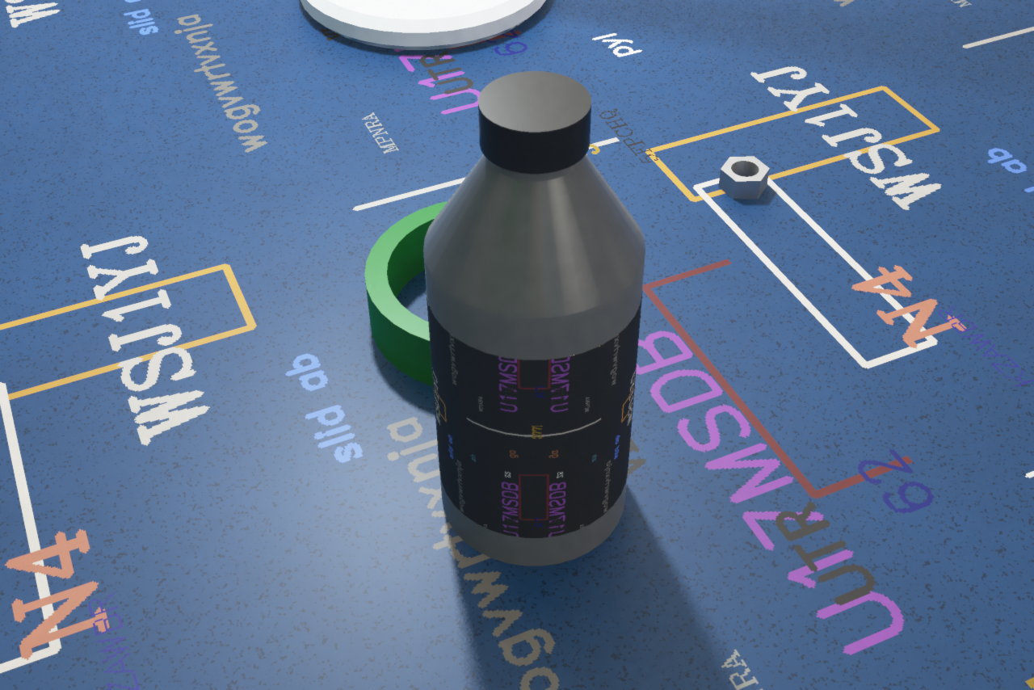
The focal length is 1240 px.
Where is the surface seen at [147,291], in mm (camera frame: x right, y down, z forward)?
(-154, -22, 518)

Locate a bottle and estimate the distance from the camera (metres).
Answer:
[534,330], 0.341 metres

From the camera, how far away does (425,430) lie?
459 millimetres

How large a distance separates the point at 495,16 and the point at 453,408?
340 mm

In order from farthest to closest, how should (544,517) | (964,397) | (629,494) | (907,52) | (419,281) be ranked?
(907,52)
(419,281)
(964,397)
(629,494)
(544,517)

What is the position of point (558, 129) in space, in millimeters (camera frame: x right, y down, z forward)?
(11, -55, 319)

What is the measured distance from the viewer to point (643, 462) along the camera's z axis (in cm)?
44.7

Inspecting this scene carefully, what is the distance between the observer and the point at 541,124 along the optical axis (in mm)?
320

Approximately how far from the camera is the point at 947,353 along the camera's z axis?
48.7 cm

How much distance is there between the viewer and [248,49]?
0.663 m

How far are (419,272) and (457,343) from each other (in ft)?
0.568

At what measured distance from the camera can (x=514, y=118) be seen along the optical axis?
0.322 metres

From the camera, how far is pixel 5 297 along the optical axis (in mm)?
516

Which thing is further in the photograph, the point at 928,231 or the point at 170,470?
the point at 928,231

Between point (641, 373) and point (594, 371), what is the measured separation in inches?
4.89

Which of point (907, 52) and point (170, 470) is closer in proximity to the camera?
point (170, 470)

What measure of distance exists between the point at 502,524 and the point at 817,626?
4.15 inches

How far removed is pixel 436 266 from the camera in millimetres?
350
